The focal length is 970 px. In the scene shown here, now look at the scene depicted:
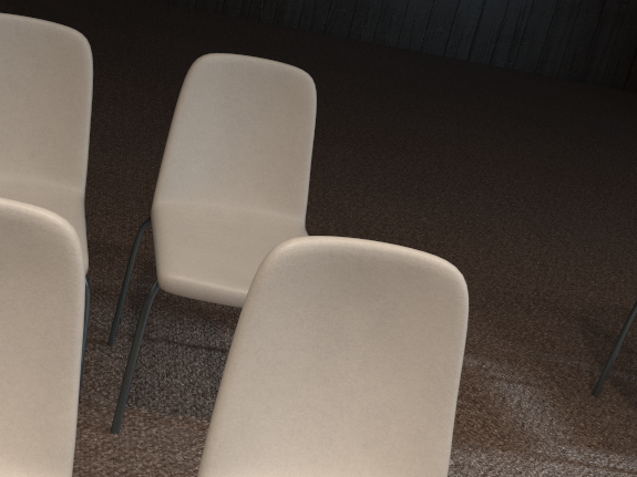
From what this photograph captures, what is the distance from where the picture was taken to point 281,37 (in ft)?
24.1

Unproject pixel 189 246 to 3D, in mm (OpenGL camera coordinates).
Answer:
(-325, -18, -2453)

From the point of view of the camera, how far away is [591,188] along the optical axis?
18.0ft

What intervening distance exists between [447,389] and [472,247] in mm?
2591

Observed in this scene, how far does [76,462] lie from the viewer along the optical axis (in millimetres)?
2335

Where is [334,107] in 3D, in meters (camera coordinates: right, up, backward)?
(0.09, 0.79, -5.80)

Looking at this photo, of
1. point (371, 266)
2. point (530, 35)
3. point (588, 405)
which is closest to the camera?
point (371, 266)

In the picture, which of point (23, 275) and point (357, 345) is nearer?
point (23, 275)

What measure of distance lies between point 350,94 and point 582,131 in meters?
1.73

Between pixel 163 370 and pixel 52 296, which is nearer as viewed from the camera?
pixel 52 296

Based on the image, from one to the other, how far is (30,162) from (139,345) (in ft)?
1.94

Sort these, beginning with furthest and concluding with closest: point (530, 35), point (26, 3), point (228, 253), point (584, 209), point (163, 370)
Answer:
point (530, 35) > point (26, 3) > point (584, 209) > point (163, 370) > point (228, 253)

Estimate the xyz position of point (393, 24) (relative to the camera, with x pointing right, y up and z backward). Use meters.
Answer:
(0.62, 1.77, -7.94)

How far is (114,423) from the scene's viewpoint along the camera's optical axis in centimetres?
245

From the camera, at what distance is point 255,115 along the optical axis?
2683 millimetres

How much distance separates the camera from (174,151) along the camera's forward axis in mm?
2608

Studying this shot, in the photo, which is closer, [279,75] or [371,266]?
[371,266]

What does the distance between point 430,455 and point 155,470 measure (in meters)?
0.90

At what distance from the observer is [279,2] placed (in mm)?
7665

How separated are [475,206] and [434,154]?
73 cm

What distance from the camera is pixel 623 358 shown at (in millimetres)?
3586

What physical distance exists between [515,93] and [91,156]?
419 centimetres

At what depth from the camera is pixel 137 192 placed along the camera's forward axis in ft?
12.8
